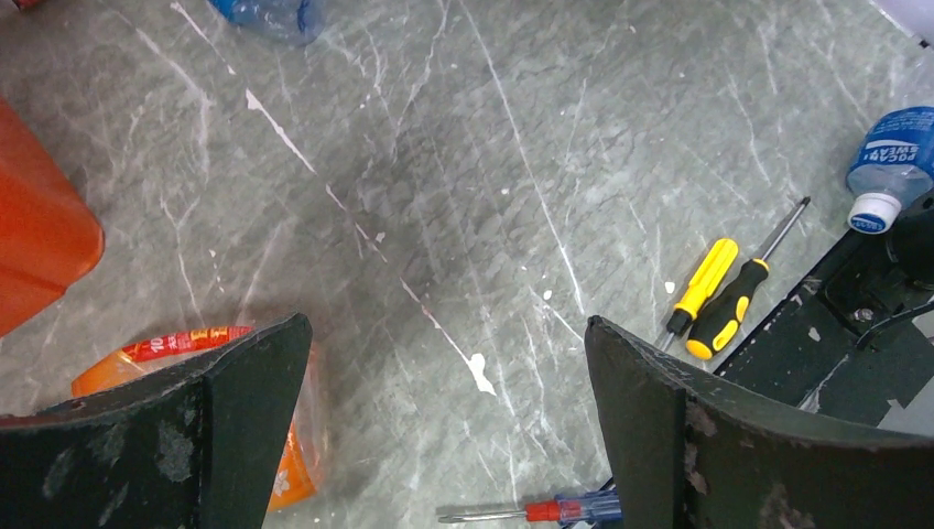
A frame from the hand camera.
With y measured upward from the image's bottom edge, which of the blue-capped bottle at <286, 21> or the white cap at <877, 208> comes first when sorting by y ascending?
the white cap
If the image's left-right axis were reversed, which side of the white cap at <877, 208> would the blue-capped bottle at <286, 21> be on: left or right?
right
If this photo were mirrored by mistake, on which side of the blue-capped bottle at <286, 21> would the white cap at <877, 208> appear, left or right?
left
